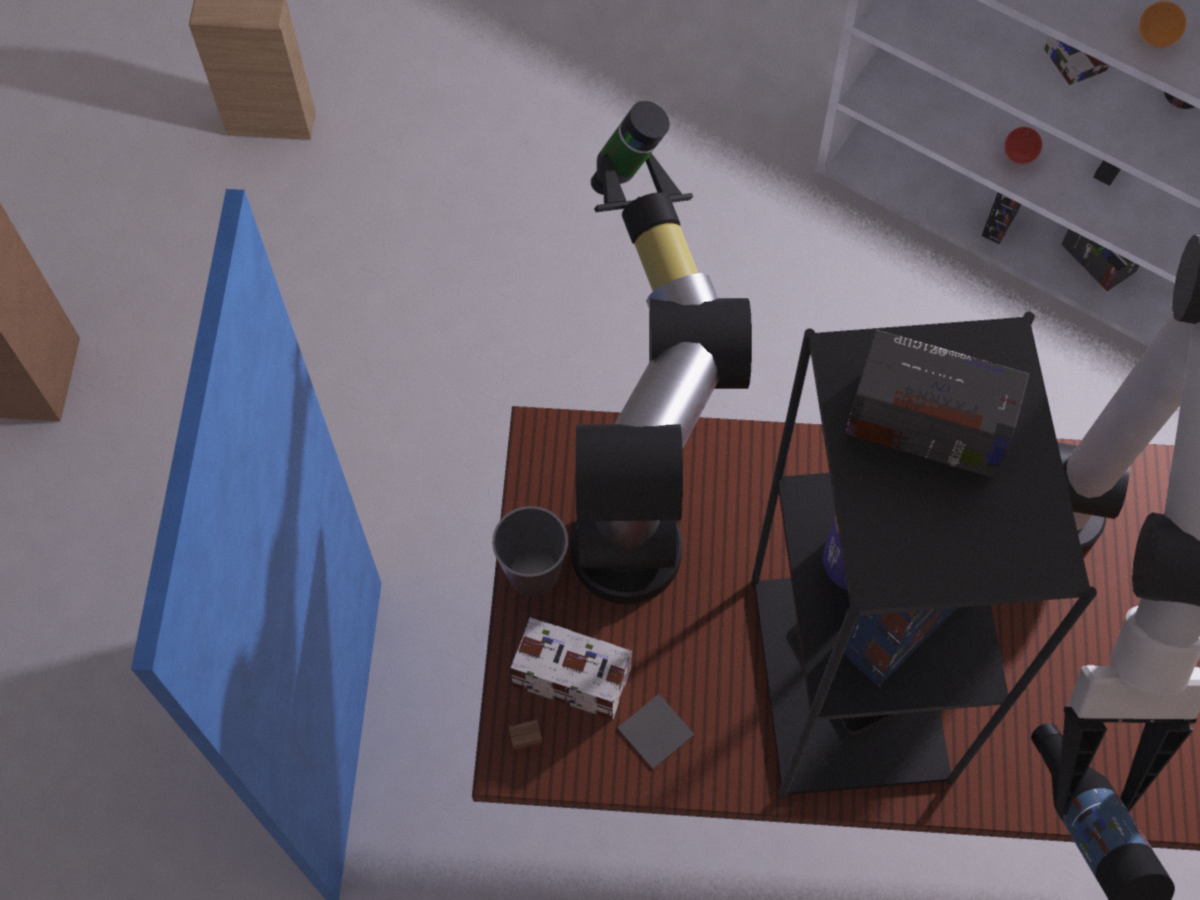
The estimated distance from the tile at pixel (655, 731) to the bottle at pixel (632, 142) is 2 feet.
The tile at pixel (655, 731) appears at a camera distance of 6 feet.
The camera is separated from the bottle at pixel (632, 142) by 6 feet.
In terms of distance to the camera, between the block at pixel (525, 734) and the point at (867, 215) the larger belongs to the point at (867, 215).
Of the cup at pixel (530, 549) and the point at (3, 473), the camera is closer to the cup at pixel (530, 549).
